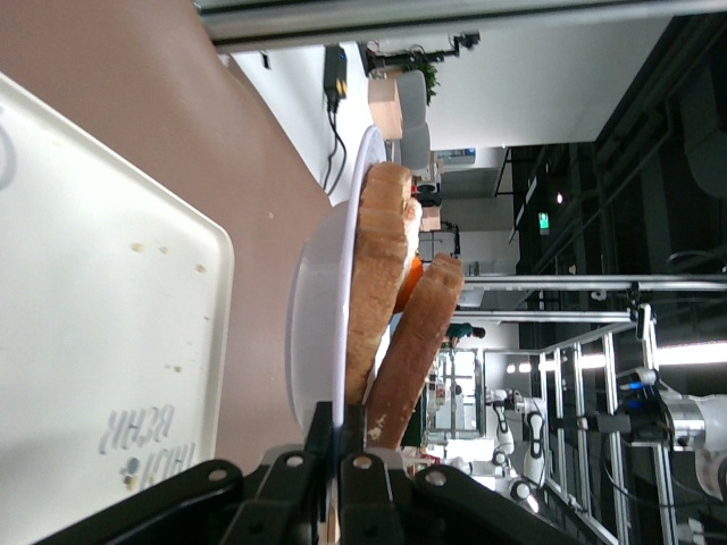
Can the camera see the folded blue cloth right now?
no

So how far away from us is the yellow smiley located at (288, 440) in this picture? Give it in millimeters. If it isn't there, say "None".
None

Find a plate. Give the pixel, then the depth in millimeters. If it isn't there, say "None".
(316, 329), 156 mm

